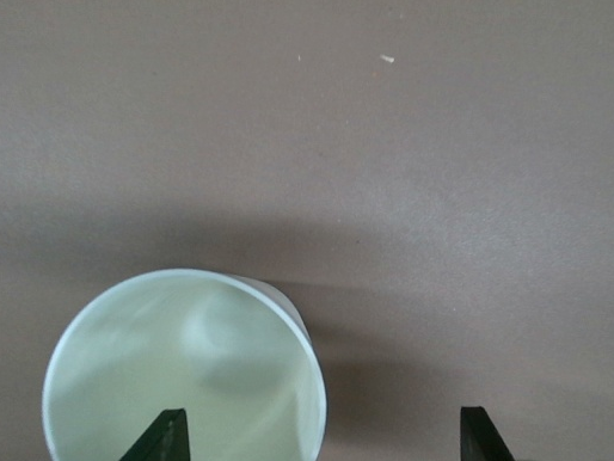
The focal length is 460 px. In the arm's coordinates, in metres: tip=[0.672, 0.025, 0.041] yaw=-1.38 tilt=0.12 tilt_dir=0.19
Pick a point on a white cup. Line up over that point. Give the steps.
White cup: pixel (212, 344)
Where the gripper would land: (323, 413)
Error right in the image ≈ -0.051 m
Error up in the image ≈ 0.017 m
Image right, in the arm's axes = (cos(yaw), sin(yaw)) = (cos(-1.38), sin(-1.38)) = (0.190, -0.982)
Image up, in the arm's axes = (-sin(yaw), cos(yaw)) = (0.982, 0.190)
Move = error right × image right + error up × image up = -0.051 × (0.190, -0.982) + 0.017 × (0.982, 0.190) = (0.007, 0.053) m
Target = tip + move = (0.672, 0.025) + (0.007, 0.053) = (0.679, 0.078) m
Distance to move = √(0.007² + 0.053²) = 0.053 m
Already lined up (within 0.02 m)? 0.053 ≥ 0.02, so no
